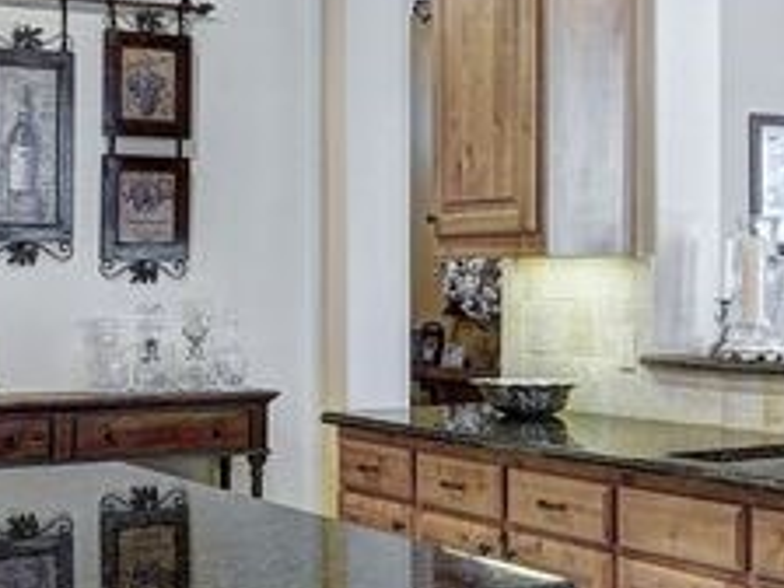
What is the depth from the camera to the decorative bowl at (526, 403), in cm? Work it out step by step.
Edges: (477, 383), (575, 388)
Physical span across the view ≈ 27.0 cm
Span in pixels = √((575 - 477)² + (388 - 383)²) = 98 px
Focal length ≈ 1590 px
Depth = focal length · physical span / span in pixels = 1590 · 27.0 / 98 = 438.1 cm
